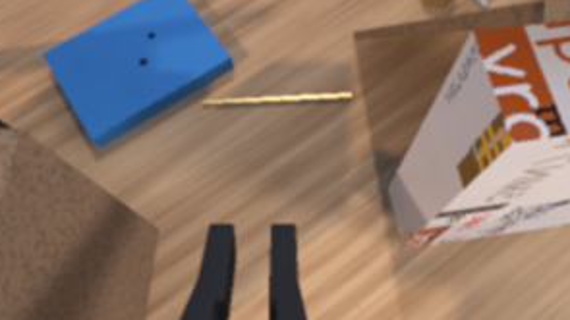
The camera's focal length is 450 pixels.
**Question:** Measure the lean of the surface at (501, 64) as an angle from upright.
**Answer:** around 90 deg

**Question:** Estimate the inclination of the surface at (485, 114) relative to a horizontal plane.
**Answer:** around 90 deg

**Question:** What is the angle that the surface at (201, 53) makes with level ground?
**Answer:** around 0 deg

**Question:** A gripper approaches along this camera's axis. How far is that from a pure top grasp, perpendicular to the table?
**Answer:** around 22 deg

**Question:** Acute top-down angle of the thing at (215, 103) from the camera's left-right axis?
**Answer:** around 2 deg

